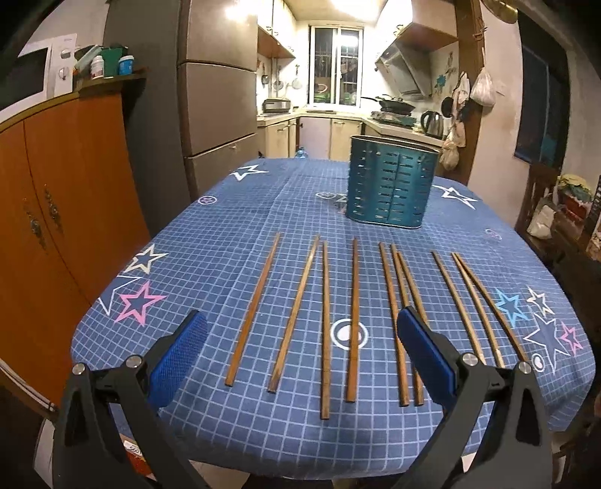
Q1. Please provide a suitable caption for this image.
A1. Wooden chopsticks and a teal container on a blue checked tablecloth.

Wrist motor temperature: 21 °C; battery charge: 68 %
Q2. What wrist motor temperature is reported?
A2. 21 °C

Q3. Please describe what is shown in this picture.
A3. Several wooden chopsticks lie spread out beside a perforated teal container on a table with a blue checked, star-patterned cloth, with a kitchen in the background and two black gripper fingers with blue pads in the foreground.

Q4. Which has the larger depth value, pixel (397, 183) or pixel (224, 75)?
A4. I think pixel (224, 75).

